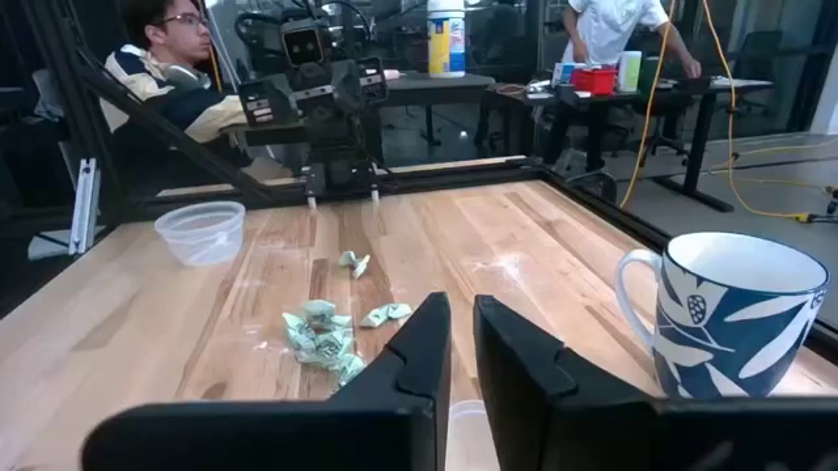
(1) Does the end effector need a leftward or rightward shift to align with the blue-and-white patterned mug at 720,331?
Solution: The side of the gripper that the blue-and-white patterned mug at 720,331 is on is the right.
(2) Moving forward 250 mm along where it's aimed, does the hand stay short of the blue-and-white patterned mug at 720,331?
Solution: No.
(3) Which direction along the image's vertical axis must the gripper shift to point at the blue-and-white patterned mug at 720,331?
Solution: Pointing the TCP at the blue-and-white patterned mug at 720,331 means moving it in the image down.
